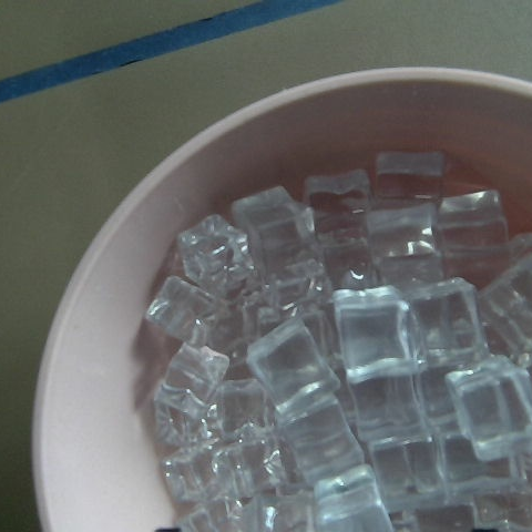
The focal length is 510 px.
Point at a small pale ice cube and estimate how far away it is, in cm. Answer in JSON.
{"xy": [286, 360], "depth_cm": 17.9}
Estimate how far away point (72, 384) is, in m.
0.150
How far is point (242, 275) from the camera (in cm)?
17.7
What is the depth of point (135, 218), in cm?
14.2
